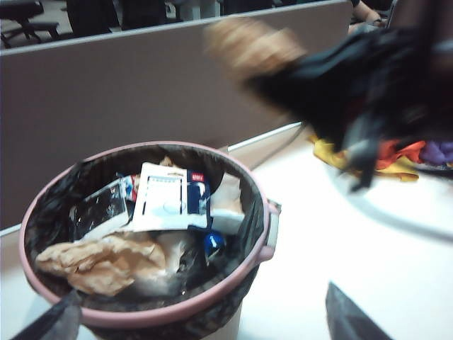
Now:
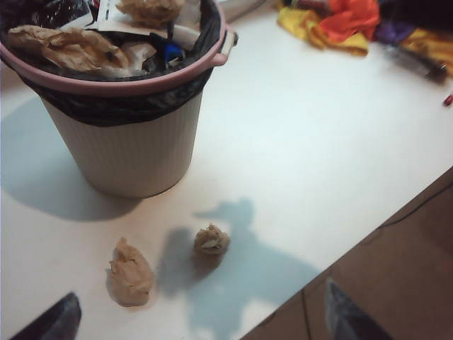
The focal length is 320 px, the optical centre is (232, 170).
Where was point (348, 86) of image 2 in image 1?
[405, 218]
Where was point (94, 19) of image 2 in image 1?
[130, 218]
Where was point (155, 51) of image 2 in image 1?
[194, 240]
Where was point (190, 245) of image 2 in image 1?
out of view
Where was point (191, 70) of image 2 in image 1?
[235, 278]
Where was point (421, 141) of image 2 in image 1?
out of view
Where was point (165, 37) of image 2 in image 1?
[205, 225]
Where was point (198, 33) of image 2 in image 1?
[240, 217]
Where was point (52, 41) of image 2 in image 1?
[80, 266]
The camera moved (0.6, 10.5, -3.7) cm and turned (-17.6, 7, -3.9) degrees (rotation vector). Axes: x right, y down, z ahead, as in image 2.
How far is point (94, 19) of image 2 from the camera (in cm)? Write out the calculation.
In image 1: (130, 218)
Lens distortion: small
Corrected for the turn = (130, 218) rotated by (17.6, -7, 3.9) degrees = (84, 110)
Parallax in y = 110 - 19 = 91 px
Pixels from centre = 110 - 170 = -60 px
Depth = (focal length · move down - pixels from centre · move ahead) / parallax = (320 · 10.5 - (-60) · (-3.7)) / 91 = (3360 - 222) / 91 = 3138 / 91 = 34.5 cm
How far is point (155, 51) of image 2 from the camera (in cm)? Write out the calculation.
In image 1: (194, 240)
Lens distortion: small
Corrected for the turn = (194, 240) rotated by (17.6, -7, 3.9) degrees = (153, 137)
Parallax in y = 137 - 51 = 86 px
Pixels from centre = 137 - 170 = -33 px
Depth = (focal length · move down - pixels from centre · move ahead) / parallax = (320 · 10.5 - (-33) · (-3.7)) / 86 = (3360 - 122.1) / 86 = 3237.9 / 86 = 37.6 cm
